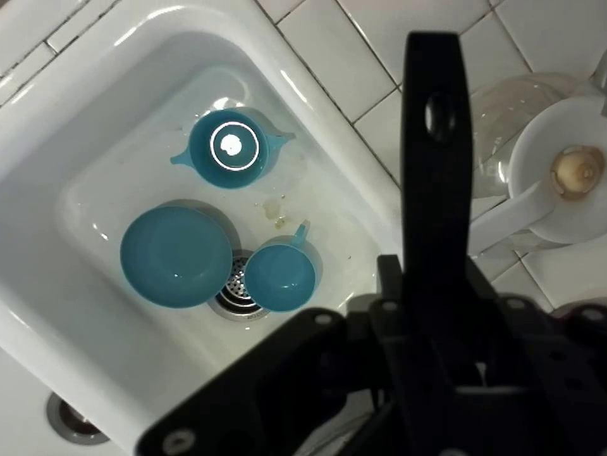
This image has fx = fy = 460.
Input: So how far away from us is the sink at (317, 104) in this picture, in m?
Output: 0.441 m
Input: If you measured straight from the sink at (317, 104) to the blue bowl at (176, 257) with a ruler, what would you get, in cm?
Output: 33.7 cm
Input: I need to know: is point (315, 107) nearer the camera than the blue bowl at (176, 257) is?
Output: Yes
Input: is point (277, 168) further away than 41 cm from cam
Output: Yes
